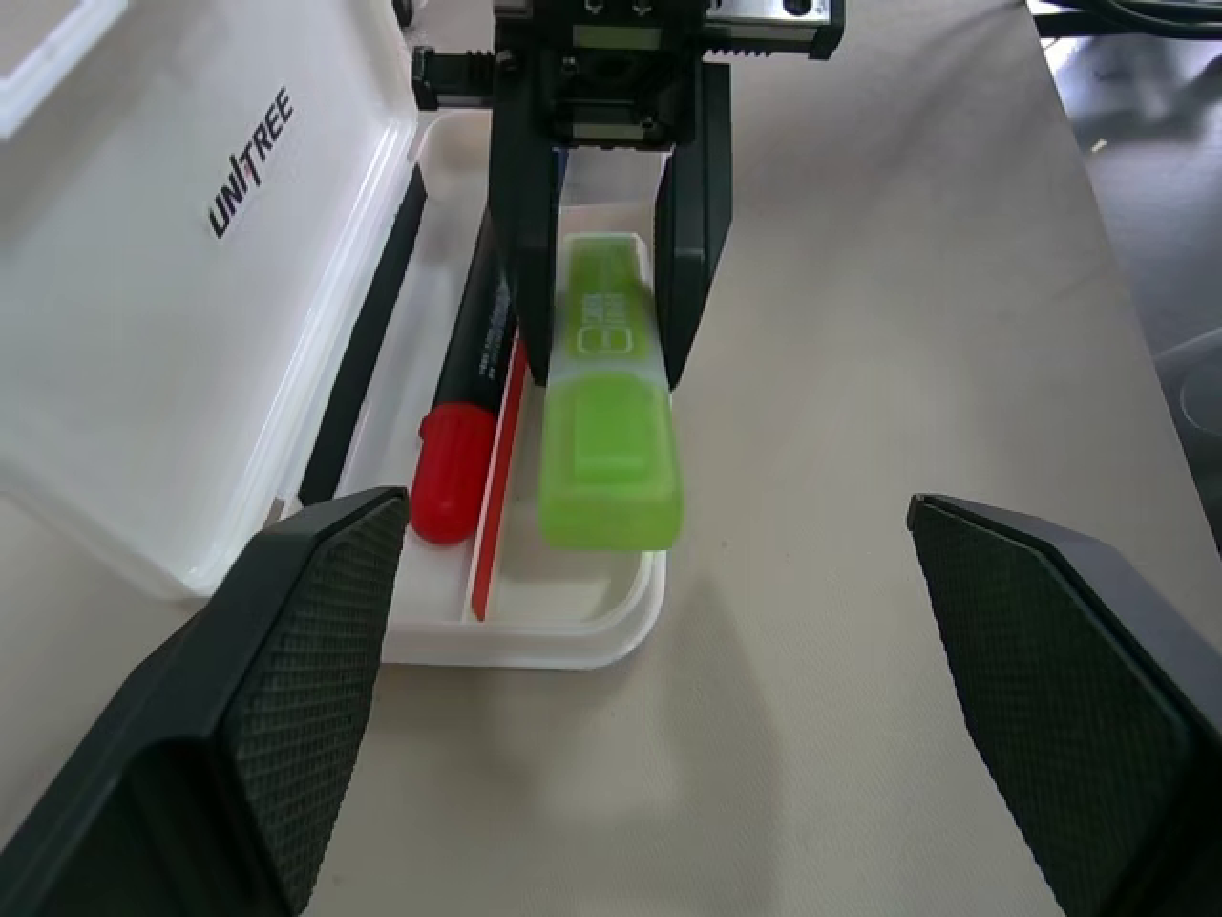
Question: I'm wondering how far the red marker at pixel 461,425 is from the green highlighter at pixel 608,469. Report lengths in centimetres. No need to be exact.
Answer: 4

Question: What's the range from the camera to the green highlighter at pixel 608,469? Report lengths in centimetres. No need to be exact.
Answer: 14

Question: What depth would a depth sensor at the camera report for the red marker at pixel 461,425? Report lengths in centimetres. No need to be exact.
Answer: 16

Question: 5 centimetres wide hole, the green highlighter at pixel 608,469 pass or not
Answer: yes

